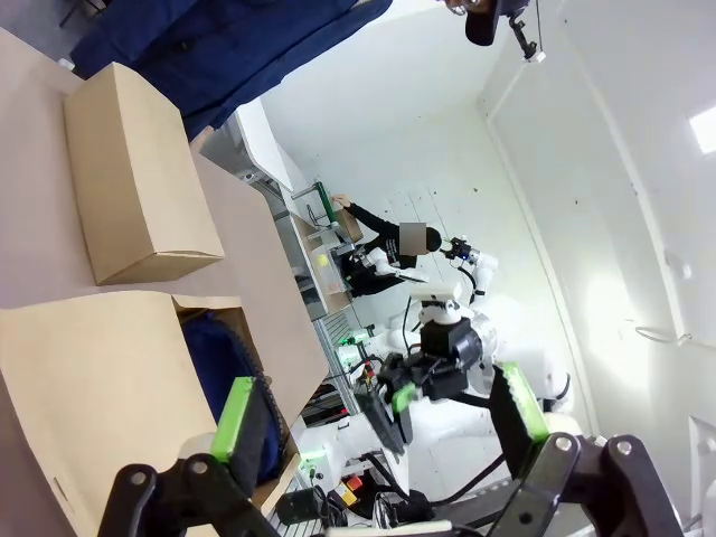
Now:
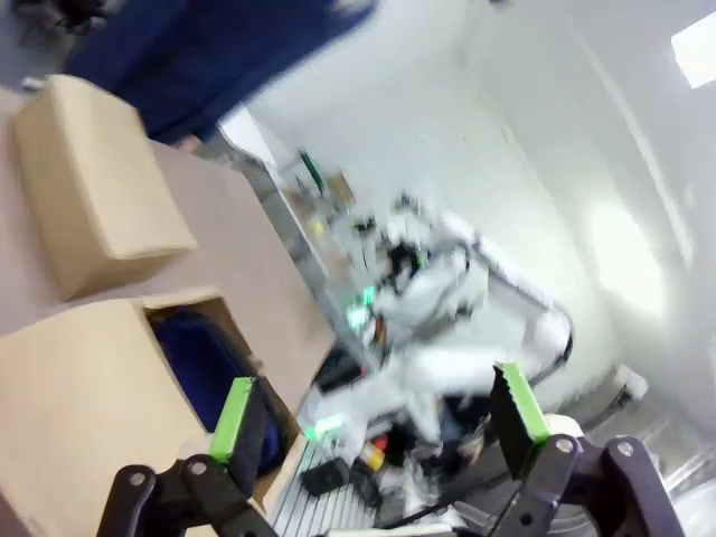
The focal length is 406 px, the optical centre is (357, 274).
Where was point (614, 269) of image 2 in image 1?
[605, 339]
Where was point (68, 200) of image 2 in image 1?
[117, 187]
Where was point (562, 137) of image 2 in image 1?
[571, 204]
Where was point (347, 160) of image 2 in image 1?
[358, 197]
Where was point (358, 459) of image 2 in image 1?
[333, 492]
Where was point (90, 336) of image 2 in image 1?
[127, 321]
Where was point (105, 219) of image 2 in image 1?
[152, 213]
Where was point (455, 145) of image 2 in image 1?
[466, 199]
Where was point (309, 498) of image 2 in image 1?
[283, 519]
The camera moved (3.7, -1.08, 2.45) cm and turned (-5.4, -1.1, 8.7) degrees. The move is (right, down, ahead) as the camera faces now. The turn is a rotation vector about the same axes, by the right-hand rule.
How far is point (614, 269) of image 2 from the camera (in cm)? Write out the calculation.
Same point in image 1: (605, 339)
Lens distortion: too large to triangulate
Depth: about 282.1 cm
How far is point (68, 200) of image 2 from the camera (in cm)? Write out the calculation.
Same point in image 1: (117, 187)
Lens distortion: too large to triangulate
Depth: about 32.3 cm
